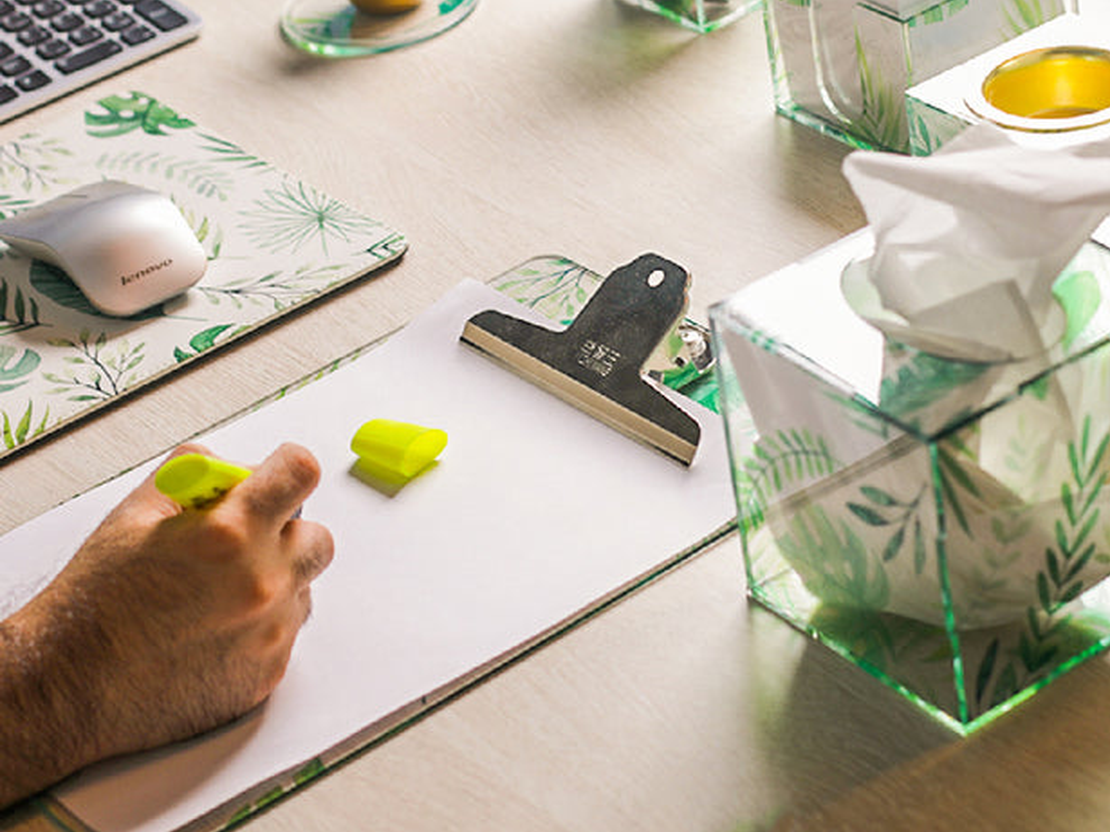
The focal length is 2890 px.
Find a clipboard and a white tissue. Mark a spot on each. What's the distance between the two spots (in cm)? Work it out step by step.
Clipboard: at (390, 544), depth ≈ 92.7 cm
White tissue: at (1024, 233), depth ≈ 81.2 cm
Gap across the image ≈ 21.7 cm
Depth gap = 92.7 − 81.2 = 11.5 cm
Distance = √(gap across the image² + depth gap²) = √(21.7² + 11.5²) = 24.6 cm
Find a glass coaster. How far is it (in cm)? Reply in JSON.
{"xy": [376, 33], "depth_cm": 124.3}
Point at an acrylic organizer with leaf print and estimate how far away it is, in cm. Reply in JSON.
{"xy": [984, 412], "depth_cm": 81.0}
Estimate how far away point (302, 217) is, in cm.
110.6
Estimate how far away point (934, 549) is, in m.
0.827
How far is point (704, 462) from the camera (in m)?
0.947
